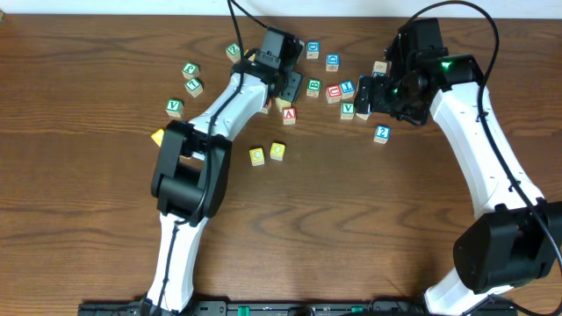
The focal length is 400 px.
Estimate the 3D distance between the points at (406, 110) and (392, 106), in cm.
2.7
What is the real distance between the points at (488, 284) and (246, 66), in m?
0.488
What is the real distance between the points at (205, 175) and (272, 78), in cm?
24.3
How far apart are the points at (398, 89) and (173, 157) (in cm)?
38.1
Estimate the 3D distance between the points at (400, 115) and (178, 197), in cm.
41.4
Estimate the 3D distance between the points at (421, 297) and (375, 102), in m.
0.354
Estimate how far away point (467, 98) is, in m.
0.513
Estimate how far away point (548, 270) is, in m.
0.470
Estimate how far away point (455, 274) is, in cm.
57.4
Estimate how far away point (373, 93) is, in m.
0.712
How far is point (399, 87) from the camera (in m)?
0.664
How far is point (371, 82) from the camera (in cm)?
73.2
